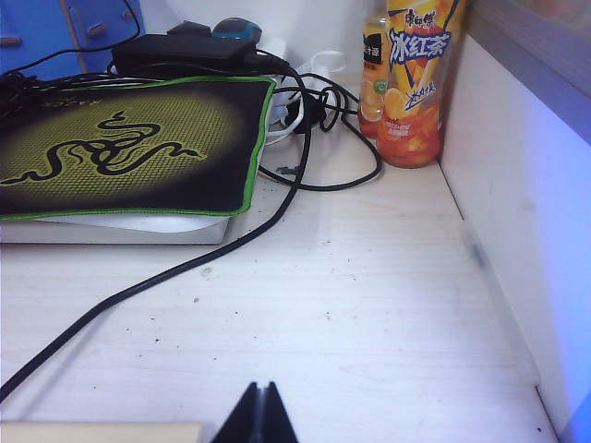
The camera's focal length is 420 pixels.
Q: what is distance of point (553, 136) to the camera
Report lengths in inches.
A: 9.0 in
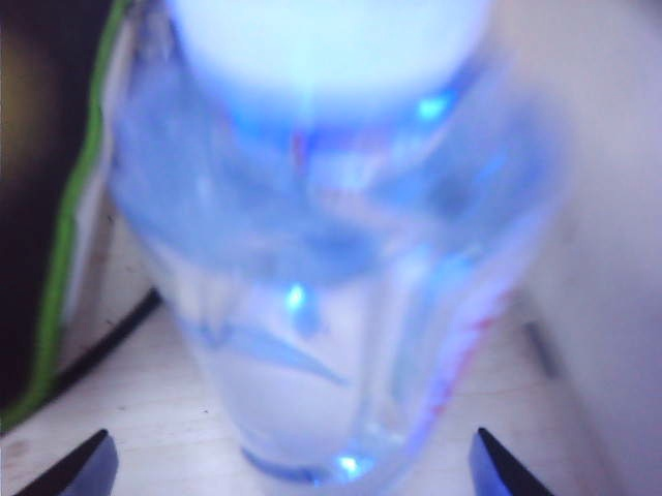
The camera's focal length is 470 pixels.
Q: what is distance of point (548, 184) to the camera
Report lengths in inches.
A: 7.5 in
